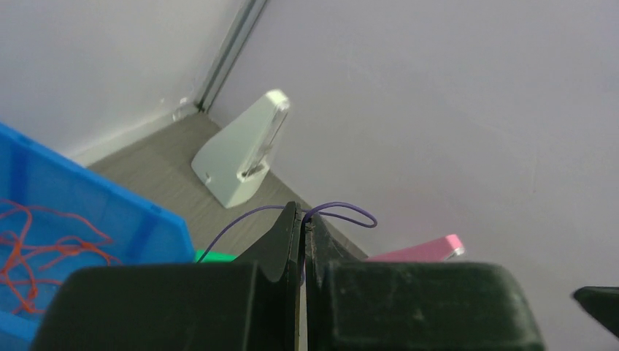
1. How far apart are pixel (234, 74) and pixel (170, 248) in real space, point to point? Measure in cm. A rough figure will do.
The vector from pixel (234, 74) to pixel (170, 248) has a length of 40 cm.
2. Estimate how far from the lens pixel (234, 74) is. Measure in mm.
In this image, the depth of pixel (234, 74) is roughly 645 mm.
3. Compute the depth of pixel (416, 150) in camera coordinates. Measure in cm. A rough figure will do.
In camera coordinates, pixel (416, 150) has a depth of 59 cm.
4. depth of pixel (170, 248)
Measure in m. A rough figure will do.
Pixel (170, 248) sits 0.37 m from the camera.
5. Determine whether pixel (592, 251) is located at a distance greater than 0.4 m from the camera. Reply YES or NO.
YES
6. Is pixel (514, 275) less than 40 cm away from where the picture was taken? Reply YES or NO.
NO
